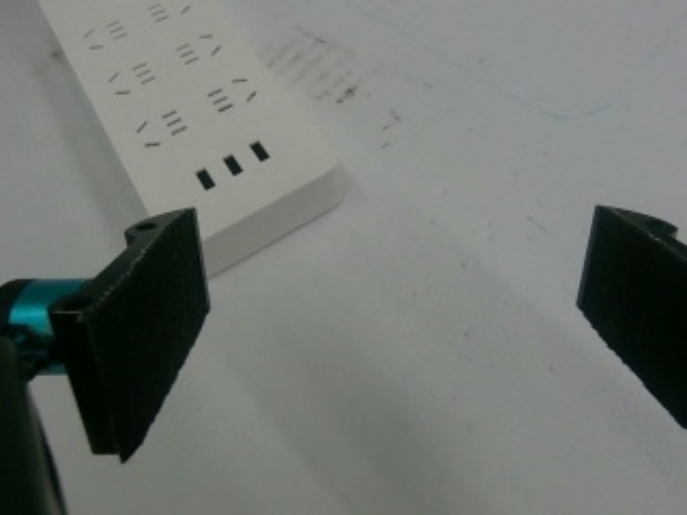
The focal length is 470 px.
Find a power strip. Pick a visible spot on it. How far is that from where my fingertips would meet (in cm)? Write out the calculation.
Where the fingertips would meet: pixel (392, 284), depth ~ 11.2 cm
Power strip: pixel (224, 153), depth ~ 21.7 cm
Ahead = object depth - fingertip depth = 21.7 - 11.2 = 10.5 cm
Right of the fingertips ~ -7.0 cm
Down from the fingertips ~ -5.5 cm
Total distance = sqrt(ahead**2 + right**2 + down**2) = sqrt(10.5**2 + (-7.0)**2 + (-5.5)**2) = 13.8 cm
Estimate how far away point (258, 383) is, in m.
0.197
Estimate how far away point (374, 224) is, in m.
0.230
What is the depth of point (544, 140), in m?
0.251
